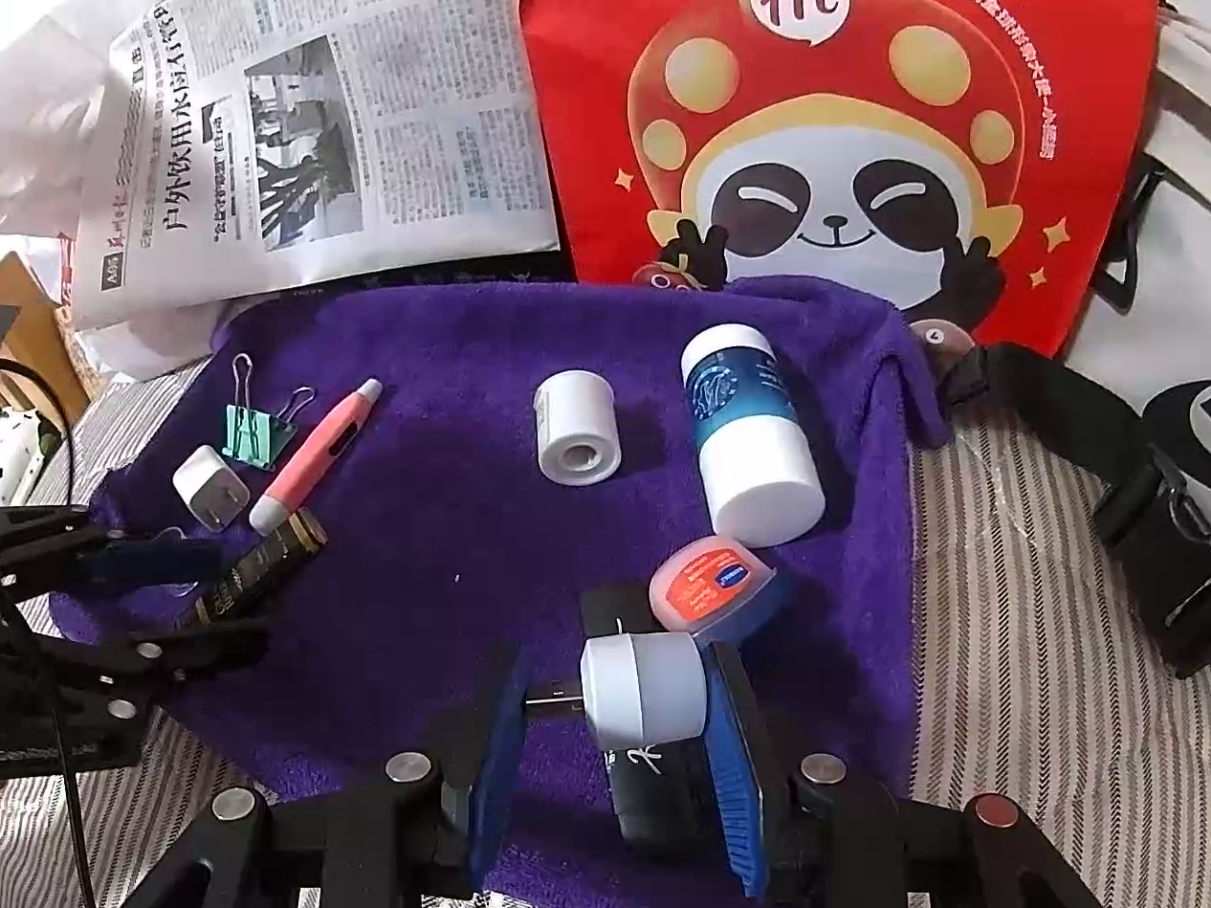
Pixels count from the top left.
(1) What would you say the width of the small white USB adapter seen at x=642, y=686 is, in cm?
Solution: 2.3cm.
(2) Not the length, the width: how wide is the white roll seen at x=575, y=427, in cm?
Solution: 2.7cm.
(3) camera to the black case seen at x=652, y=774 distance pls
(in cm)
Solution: 14.1cm.
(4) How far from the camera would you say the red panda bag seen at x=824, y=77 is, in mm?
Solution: 149mm.
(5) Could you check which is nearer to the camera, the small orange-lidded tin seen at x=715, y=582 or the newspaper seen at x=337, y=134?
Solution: The small orange-lidded tin.
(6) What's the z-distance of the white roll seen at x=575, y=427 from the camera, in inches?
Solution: 7.6in.
